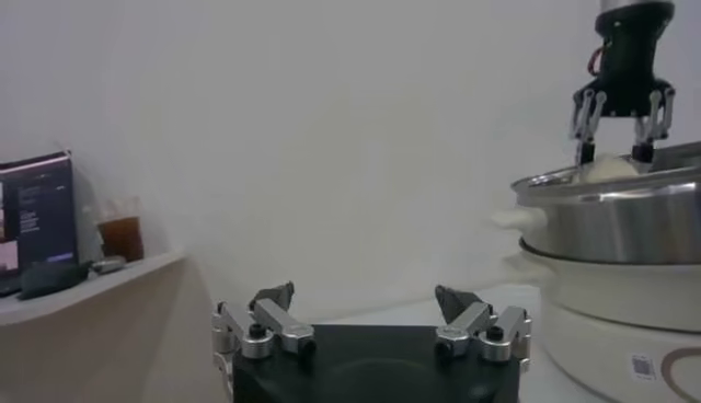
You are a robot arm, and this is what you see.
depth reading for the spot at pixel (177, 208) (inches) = 30.6
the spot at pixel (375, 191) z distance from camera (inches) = 29.4
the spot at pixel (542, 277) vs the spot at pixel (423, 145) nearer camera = spot at pixel (542, 277)
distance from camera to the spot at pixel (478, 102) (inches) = 28.4
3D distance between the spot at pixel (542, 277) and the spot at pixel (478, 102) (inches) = 17.5
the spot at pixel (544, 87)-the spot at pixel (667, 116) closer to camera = spot at pixel (667, 116)
